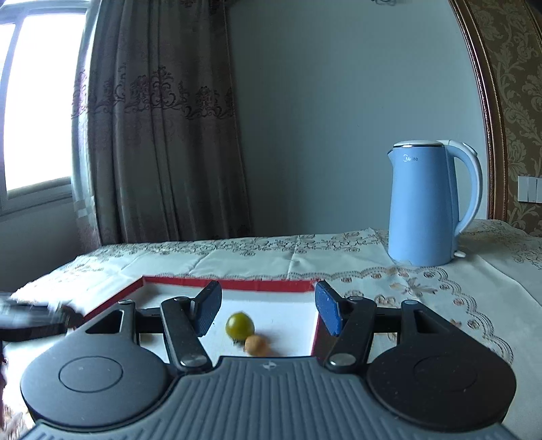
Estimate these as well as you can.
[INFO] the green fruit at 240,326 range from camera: 27.4 centimetres
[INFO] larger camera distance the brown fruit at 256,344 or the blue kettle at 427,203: the blue kettle
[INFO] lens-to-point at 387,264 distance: 43.4 centimetres
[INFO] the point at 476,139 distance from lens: 64.2 centimetres
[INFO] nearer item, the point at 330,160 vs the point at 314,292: the point at 314,292
